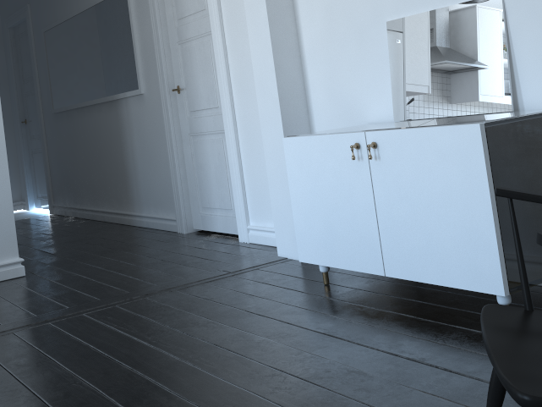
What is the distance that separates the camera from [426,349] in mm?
2703

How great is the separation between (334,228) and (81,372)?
4.22 feet

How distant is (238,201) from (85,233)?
2066 millimetres

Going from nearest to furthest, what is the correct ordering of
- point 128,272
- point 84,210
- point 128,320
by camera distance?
point 128,320
point 128,272
point 84,210

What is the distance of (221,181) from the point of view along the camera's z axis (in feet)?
17.9

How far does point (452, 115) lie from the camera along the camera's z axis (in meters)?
3.45

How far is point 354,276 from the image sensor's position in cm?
387

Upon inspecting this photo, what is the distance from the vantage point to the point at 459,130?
9.14 feet

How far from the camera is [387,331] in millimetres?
2938

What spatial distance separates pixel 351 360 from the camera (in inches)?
106

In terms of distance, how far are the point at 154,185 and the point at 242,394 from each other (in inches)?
157

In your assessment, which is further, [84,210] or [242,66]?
[84,210]

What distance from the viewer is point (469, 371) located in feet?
8.09

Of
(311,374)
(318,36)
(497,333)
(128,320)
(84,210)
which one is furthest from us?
(84,210)

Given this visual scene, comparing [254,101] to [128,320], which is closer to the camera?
[128,320]

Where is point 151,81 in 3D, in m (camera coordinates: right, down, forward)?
(-0.98, -0.99, 6.01)

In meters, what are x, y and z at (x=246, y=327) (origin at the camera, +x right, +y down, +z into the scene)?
(-0.11, 0.50, 3.19)

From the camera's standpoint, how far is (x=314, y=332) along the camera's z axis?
9.92 feet

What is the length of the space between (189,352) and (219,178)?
2.63 m

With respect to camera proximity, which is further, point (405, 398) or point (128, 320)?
point (128, 320)

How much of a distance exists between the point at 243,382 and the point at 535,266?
290 inches

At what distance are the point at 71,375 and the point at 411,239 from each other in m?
1.41

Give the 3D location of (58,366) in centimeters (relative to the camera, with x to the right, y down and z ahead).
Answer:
(-82, 63, 296)
